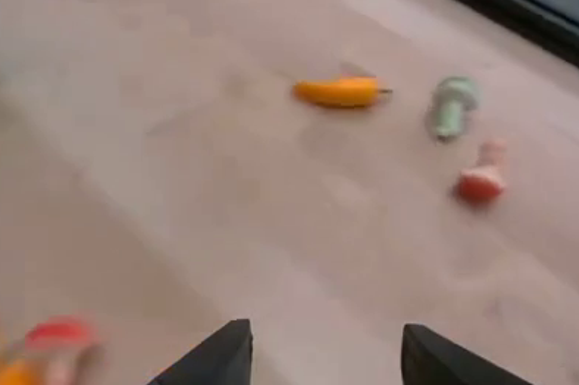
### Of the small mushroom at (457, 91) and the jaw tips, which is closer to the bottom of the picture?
The jaw tips.

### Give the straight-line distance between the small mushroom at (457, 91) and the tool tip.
23.1 centimetres.

